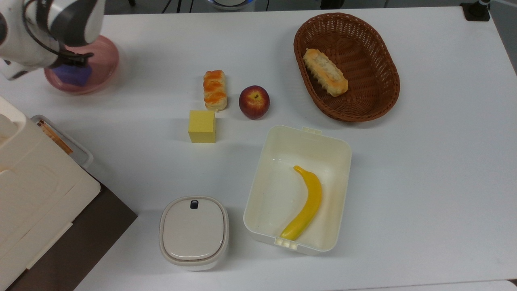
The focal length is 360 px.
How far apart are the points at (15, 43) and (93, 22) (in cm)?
13.3
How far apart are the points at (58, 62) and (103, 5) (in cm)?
20.9
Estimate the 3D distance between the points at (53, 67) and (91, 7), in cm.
24.2
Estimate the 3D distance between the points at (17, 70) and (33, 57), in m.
0.07
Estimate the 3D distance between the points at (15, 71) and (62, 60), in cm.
10.3
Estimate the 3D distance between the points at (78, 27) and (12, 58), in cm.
13.3
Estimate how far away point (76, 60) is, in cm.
85.4
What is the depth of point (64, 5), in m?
0.63
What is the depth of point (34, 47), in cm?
67.8
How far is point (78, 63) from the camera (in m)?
0.87
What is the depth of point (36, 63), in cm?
73.0
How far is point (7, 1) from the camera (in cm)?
60.9
